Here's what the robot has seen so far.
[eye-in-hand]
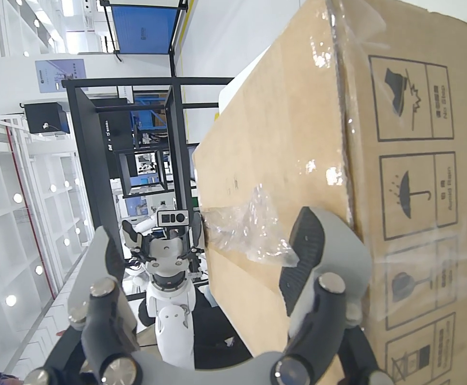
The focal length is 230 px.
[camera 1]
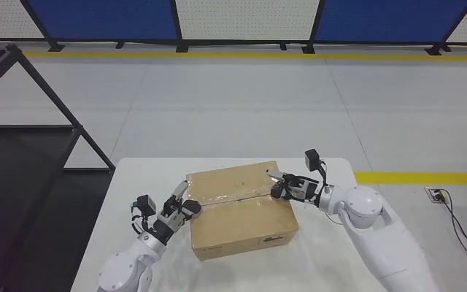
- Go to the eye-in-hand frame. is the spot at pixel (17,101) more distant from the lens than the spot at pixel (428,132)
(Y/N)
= Y.
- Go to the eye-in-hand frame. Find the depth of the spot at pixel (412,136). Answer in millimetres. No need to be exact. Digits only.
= 95
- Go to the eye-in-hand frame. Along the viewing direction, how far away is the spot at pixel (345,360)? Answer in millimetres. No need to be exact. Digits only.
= 75
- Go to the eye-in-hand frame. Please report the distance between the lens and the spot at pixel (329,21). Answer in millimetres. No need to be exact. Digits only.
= 88
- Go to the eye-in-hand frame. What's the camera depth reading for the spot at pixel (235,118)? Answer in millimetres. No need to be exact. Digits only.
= 191
